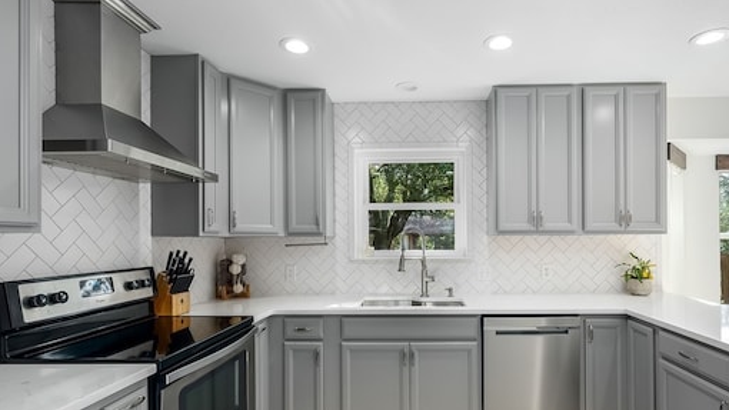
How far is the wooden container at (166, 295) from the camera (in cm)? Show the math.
Edge pixels: (164, 272), (164, 316)
Actual size ≈ 24.9 cm
Size in the image = 316 − 272 = 44 px
Focal length ≈ 430 px
Depth = focal length × actual size ÷ size in the image = 430 × 24.9 ÷ 44 = 243.3 cm
